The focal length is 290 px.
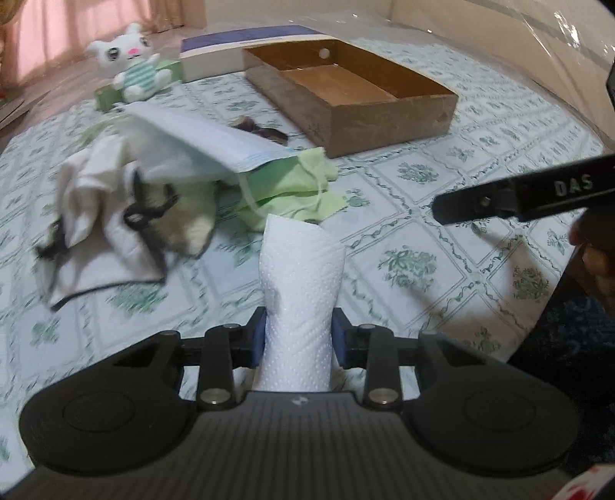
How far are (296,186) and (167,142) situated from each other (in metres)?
0.112

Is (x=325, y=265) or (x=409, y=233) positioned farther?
(x=409, y=233)

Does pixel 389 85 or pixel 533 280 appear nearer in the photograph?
pixel 533 280

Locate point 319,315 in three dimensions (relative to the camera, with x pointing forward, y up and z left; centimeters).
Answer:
(13.4, -3.4, -1.0)

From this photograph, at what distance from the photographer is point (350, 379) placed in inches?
6.46

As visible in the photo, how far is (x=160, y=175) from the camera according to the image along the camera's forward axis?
6.96 inches

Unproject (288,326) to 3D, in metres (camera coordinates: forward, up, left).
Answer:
(0.127, -0.037, 0.005)

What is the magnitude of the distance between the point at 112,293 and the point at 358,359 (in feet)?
0.638

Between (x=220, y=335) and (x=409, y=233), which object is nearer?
(x=220, y=335)

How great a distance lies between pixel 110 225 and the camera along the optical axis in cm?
19.4

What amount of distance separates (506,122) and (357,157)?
0.400 metres

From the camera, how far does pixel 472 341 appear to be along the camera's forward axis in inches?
6.95

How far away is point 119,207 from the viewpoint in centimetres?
19.2

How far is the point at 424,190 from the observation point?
0.276 meters

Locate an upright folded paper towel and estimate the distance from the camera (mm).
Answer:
[301, 285], 144 mm

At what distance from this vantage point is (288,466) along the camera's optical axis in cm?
4.0

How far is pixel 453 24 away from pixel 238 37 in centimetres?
135.9

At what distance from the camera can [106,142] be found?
18.7 centimetres
